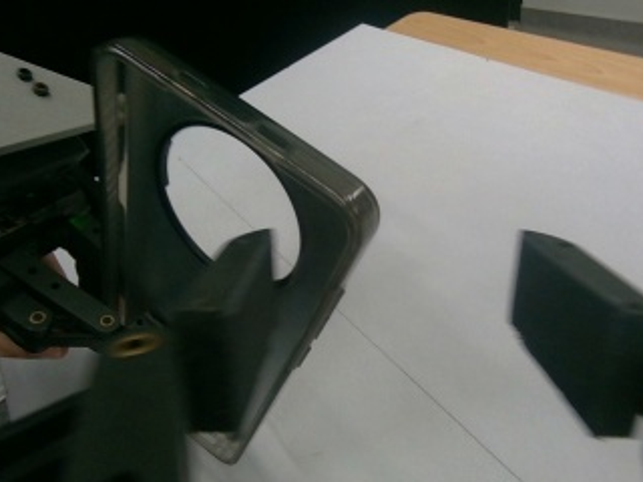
Need depth of pixel (593,105) from the camera. Round it. Say it as you would aloud. -> thirty-five centimetres
How much further away from here is pixel (505,310) than pixel (97,324)? Round it. Say it as you would aloud. -> eight centimetres
Measure how far pixel (97,324) and pixel (505,310) are from each other. Round it. Say it as you would aloud. -> twenty-one centimetres
Given pixel (559,213) and pixel (507,35), return the one closer to the camera. -> pixel (559,213)
Of pixel (404,342) and pixel (513,41), which has the smaller depth? -> pixel (404,342)
